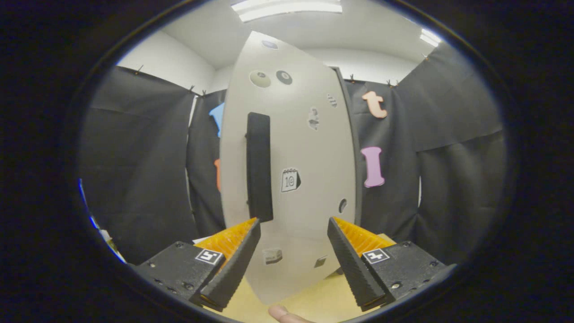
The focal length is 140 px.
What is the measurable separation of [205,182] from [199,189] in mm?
84

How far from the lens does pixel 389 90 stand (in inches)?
35.37

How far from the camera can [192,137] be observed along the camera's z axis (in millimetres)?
916

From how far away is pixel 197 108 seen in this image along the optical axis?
3.136 ft

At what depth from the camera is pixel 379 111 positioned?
91.8cm

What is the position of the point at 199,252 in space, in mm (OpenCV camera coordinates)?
(-61, 69, 62)

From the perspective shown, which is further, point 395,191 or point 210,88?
point 210,88

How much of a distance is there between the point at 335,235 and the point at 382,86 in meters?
1.416

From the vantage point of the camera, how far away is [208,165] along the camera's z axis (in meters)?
0.894

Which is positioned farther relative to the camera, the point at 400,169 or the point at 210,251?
the point at 400,169

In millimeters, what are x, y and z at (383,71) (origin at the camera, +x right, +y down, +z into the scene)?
(1217, -1387, 1199)

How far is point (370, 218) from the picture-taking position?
2.974 ft

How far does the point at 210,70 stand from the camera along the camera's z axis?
1.540 meters

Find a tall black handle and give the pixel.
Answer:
(259, 166)

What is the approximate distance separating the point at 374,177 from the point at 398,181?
22.6 cm

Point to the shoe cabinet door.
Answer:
[296, 148]

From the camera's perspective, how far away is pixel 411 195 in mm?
817

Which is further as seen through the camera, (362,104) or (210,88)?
(210,88)

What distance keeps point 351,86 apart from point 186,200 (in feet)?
5.503
